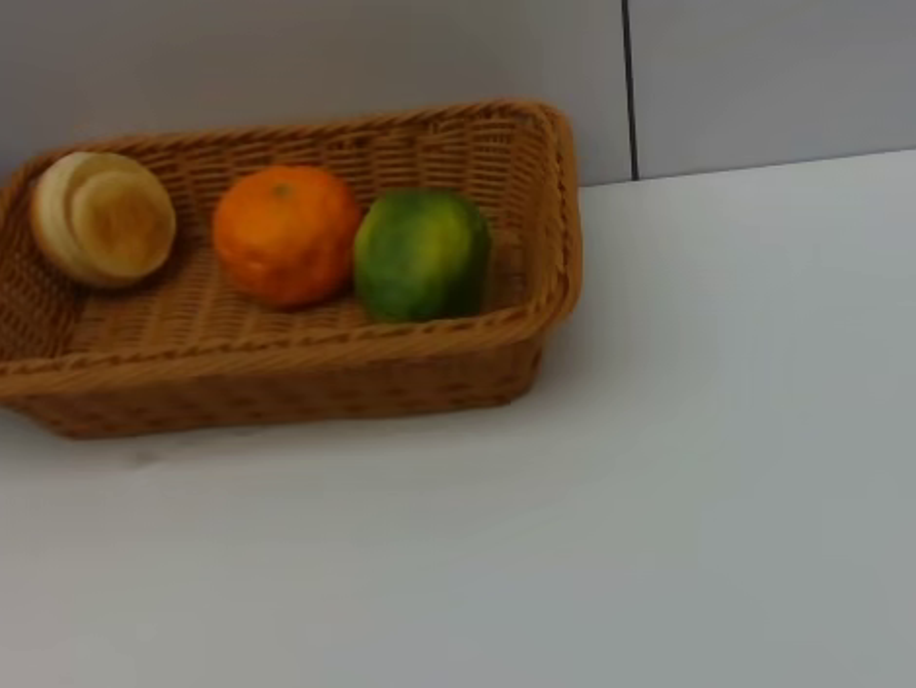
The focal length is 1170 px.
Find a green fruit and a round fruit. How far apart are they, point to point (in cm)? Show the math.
Green fruit: pixel (423, 238), depth ~ 53.9 cm
Round fruit: pixel (285, 223), depth ~ 57.0 cm
Offset in the image plane ~ 7.2 cm
Depth offset = 57.0 - 53.9 = 3.1 cm
Total distance = sqrt(offset in the image plane**2 + depth offset**2) = sqrt(7.2**2 + 3.1**2) = 7.8 cm
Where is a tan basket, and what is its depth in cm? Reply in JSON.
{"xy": [176, 351], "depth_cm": 50.3}
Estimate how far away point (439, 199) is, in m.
0.556
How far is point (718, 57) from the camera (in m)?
0.625
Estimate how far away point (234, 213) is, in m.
0.575
